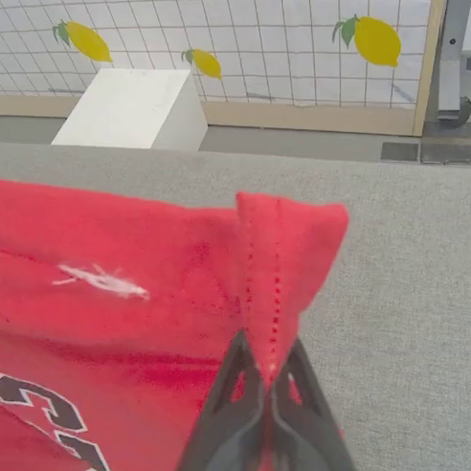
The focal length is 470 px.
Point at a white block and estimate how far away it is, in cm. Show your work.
Location: (136, 111)
Edges: (75, 105), (202, 111)
Apparent size = √((202 - 75)² + (111 - 105)²) = 127 px
True size ≈ 26.3 cm
Depth = focal length · true size / apparent size = 470 · 26.3 / 127 = 97.3 cm
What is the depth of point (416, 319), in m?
0.367
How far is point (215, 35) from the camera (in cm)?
88.8
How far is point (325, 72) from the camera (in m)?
0.888
